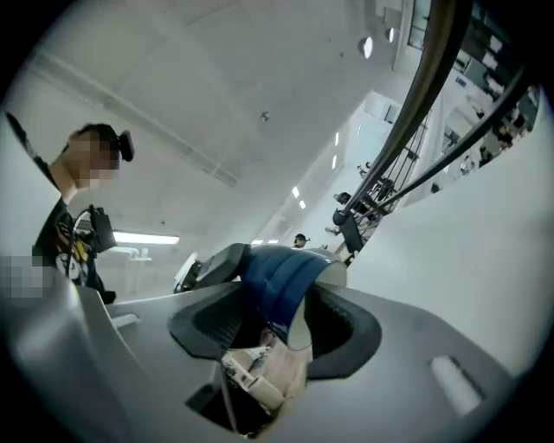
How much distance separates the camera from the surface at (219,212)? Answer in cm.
321.6 cm.
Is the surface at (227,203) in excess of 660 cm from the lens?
no
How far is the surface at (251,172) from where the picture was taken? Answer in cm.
It's about 304.9 cm away.
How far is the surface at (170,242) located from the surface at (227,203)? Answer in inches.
I'd say 61.6 in.
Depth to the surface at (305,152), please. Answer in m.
2.768 m, roughly.
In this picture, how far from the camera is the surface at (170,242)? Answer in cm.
214.2 cm, roughly.
